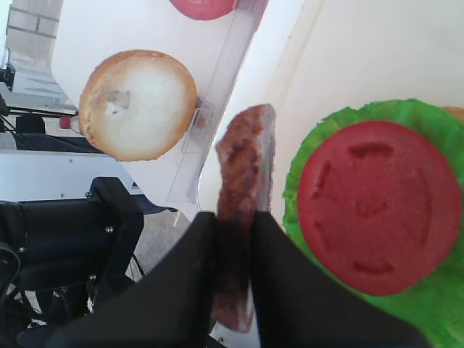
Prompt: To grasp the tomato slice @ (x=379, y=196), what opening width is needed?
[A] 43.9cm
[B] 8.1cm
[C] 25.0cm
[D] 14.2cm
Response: [B] 8.1cm

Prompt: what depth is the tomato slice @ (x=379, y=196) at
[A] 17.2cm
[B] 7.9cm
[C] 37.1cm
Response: [A] 17.2cm

